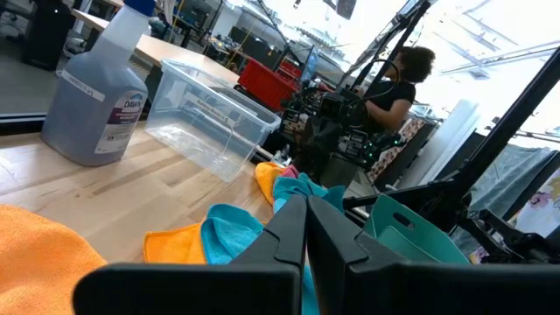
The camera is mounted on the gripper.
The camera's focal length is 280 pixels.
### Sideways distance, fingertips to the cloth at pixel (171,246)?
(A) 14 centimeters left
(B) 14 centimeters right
A

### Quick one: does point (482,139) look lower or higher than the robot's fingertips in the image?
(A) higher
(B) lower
A

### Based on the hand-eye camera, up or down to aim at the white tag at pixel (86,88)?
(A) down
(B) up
B

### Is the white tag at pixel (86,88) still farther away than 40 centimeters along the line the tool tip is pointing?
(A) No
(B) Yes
A

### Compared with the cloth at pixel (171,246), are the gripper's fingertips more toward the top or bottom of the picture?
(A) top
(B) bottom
A

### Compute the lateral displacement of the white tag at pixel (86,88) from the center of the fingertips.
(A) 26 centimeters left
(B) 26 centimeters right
A

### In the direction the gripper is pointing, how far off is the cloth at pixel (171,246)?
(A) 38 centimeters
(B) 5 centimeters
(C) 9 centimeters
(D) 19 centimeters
D

